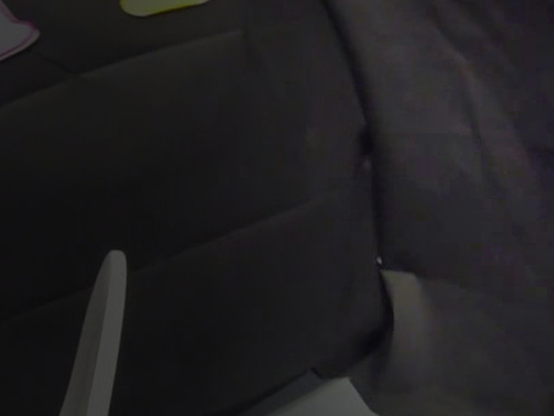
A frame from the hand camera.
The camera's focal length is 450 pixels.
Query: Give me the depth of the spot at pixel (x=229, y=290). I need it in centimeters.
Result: 86.4 cm
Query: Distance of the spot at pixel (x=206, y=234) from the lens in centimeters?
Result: 81.6 cm
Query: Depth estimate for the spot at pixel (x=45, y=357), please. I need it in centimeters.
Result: 72.6 cm
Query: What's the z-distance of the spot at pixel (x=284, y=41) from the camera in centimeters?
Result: 83.5 cm
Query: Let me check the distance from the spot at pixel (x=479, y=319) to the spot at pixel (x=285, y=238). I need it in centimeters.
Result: 47.4 cm
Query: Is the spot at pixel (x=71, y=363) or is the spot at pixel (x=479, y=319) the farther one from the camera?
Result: The spot at pixel (x=479, y=319)
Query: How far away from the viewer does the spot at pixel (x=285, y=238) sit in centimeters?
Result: 90.2 cm
